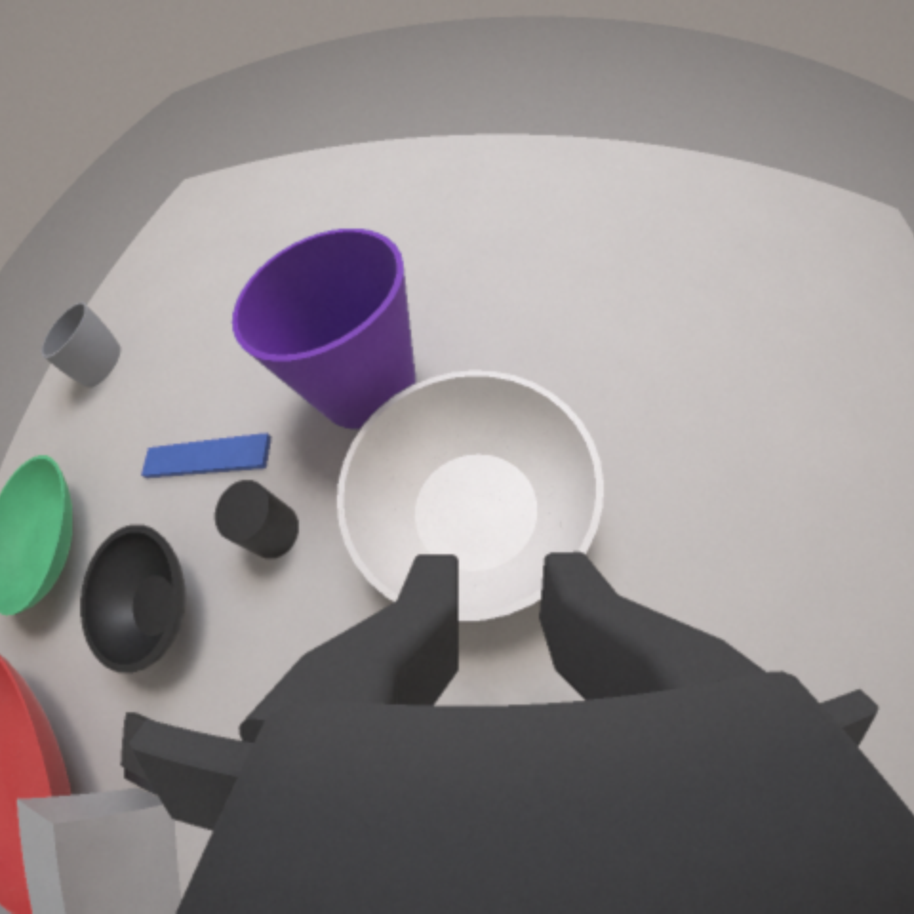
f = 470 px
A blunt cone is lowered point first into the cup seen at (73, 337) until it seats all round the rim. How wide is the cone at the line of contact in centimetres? approx. 5.3 cm
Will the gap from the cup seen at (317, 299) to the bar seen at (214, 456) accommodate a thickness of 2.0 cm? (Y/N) Y
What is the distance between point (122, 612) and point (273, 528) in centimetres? approx. 12.3 cm
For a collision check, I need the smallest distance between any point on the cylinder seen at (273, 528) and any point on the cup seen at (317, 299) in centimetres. approx. 4.7 cm
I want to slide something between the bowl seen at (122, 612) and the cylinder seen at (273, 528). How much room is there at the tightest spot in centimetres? approx. 3.2 cm
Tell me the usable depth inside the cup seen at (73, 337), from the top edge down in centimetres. approx. 5.1 cm
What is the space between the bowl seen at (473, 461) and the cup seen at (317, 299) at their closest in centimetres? approx. 1.1 cm
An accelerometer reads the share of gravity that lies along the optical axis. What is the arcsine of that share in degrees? approx. 63°
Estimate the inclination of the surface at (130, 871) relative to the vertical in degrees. approx. 0°
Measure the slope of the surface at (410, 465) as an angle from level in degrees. approx. 45°
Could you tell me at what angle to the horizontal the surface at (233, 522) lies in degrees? approx. 0°
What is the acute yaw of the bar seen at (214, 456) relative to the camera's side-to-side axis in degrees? approx. 1°
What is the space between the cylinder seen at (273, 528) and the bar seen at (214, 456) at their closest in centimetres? approx. 2.3 cm
